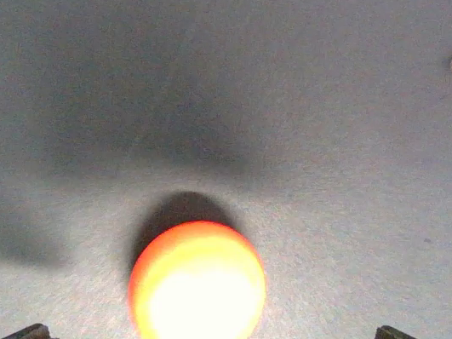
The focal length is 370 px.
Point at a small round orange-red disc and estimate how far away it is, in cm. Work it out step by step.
Position in the image: (197, 290)
Opposite edges: (129, 281), (265, 281)
Span in the image = 265 − 129 = 136 px
True span ≈ 4.7 cm
Depth = focal length × true span / span in the image = 370 × 4.7 / 136 = 12.8 cm
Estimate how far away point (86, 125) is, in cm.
12.9
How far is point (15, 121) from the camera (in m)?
0.123
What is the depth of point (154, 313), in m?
0.118
